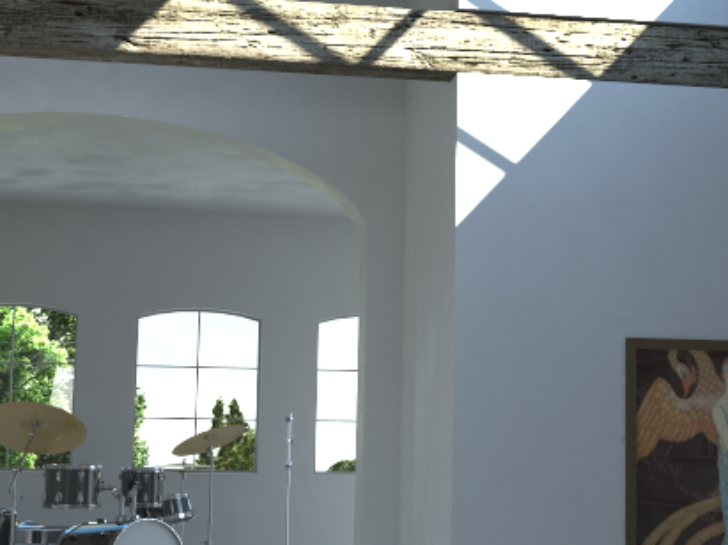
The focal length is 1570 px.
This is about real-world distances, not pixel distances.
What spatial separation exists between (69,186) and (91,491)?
2499 millimetres

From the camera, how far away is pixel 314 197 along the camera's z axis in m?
11.5

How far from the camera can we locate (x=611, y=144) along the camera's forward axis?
6.06 m

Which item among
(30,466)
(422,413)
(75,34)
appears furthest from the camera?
(30,466)

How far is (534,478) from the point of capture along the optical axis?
588 cm

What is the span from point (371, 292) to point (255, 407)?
5.28 m

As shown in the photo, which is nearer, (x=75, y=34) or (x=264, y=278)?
(x=75, y=34)

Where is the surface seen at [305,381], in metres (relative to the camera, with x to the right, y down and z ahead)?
(-0.45, 0.84, 12.25)

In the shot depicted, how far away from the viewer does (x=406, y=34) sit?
601 centimetres

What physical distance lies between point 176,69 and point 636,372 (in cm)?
258

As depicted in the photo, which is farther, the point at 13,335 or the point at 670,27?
the point at 13,335

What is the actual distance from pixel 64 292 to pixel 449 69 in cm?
666

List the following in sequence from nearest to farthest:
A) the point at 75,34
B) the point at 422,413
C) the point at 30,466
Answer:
the point at 75,34 < the point at 422,413 < the point at 30,466

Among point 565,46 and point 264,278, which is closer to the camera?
point 565,46

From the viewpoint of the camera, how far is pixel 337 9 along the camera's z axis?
19.6 ft

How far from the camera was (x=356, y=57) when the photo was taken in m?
5.98

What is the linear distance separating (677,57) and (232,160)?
14.4 ft

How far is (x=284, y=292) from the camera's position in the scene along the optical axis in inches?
484

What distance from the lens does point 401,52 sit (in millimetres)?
6001

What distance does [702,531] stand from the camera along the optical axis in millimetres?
5941

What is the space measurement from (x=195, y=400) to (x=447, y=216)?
6417 mm

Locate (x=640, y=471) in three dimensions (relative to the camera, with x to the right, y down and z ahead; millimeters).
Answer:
(1052, 758, 5934)

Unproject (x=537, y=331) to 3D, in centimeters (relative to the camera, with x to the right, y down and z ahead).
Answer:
(66, 23, 594)
